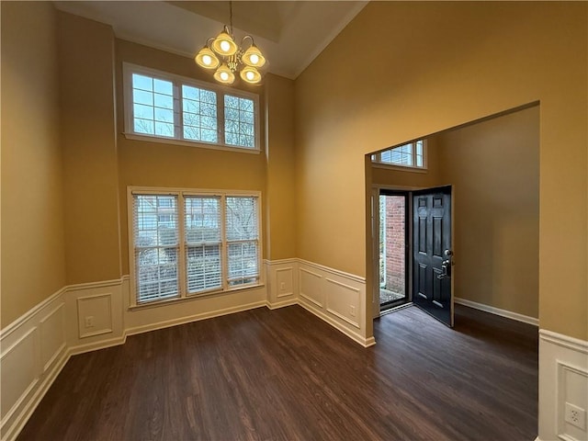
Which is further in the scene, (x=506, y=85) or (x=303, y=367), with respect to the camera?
(x=303, y=367)

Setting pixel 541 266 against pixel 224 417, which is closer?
pixel 541 266

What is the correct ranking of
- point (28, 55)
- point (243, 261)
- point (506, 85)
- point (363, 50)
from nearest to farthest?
point (506, 85) → point (28, 55) → point (363, 50) → point (243, 261)

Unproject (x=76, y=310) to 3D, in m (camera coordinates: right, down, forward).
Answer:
(-2.54, 1.05, 2.74)

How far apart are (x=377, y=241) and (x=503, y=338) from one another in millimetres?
1883

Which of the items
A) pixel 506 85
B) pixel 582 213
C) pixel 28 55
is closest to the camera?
pixel 582 213

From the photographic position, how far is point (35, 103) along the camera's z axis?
7.02ft

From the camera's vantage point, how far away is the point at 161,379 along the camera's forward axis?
229 centimetres

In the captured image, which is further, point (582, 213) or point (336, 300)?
point (336, 300)

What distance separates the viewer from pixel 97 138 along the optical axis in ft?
9.30

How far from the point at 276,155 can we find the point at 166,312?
2.98 meters

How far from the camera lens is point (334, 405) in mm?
1942

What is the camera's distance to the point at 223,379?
2.28 m

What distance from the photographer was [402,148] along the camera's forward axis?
417 centimetres

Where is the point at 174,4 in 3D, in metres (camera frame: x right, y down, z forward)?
(-1.42, -2.56, 2.77)

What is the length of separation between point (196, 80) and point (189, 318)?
3.65 metres

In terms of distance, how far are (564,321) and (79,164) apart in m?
4.52

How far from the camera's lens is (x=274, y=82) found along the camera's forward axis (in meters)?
4.04

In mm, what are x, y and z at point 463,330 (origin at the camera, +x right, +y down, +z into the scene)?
(2278, 1476, 3148)

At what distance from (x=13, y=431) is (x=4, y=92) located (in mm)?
2487

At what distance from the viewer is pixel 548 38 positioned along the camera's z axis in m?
1.42

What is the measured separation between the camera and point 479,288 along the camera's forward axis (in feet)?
12.6

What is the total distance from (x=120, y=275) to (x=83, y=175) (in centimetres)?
128
